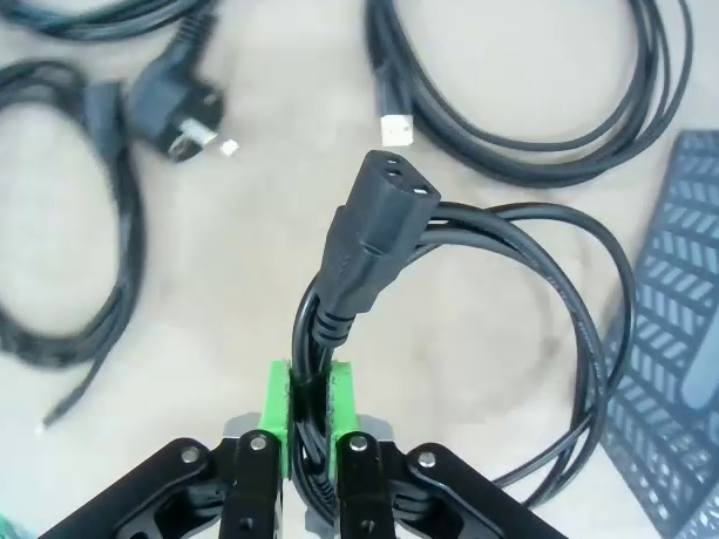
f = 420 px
the spot at (41,497) depth (from camera) (centimeters)	23.7
farther target (the spot at (480,316), the spot at (458,102))	spot at (480,316)
line length the spot at (606,70) to the spot at (480,316) (centimeters)	15.1
the spot at (606,70) depth from viewpoint (centimeters)	18.2
